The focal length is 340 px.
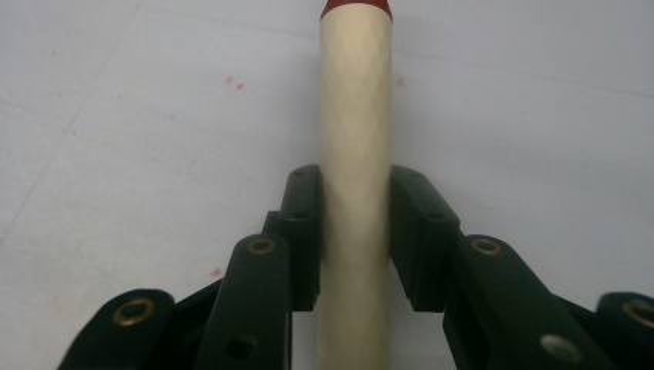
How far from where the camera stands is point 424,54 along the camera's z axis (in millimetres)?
150

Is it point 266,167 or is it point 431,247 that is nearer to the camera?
point 431,247

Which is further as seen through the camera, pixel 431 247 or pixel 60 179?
pixel 60 179

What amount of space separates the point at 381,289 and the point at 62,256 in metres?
0.118

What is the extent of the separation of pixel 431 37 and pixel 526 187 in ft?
0.257

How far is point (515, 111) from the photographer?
139 mm

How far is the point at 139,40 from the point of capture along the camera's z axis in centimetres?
15.7

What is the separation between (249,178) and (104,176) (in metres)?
0.059

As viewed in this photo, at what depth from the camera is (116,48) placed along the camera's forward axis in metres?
0.156

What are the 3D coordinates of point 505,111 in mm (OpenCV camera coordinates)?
(75, -31, 140)

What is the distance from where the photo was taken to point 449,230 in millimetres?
73

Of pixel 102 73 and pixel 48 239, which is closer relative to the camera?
pixel 48 239

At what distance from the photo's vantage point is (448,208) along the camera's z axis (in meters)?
0.078

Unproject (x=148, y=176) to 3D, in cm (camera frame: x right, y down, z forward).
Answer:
(-7.1, -0.3, 13.4)

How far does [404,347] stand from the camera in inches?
4.22

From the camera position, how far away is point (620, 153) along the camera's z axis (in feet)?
0.433

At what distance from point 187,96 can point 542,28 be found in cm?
16.4
